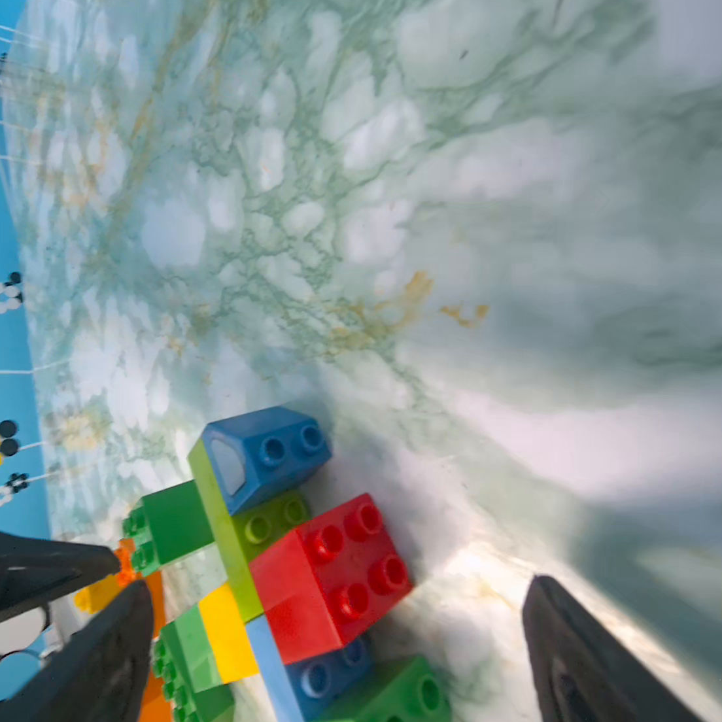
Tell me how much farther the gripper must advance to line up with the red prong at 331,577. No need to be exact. 2 cm
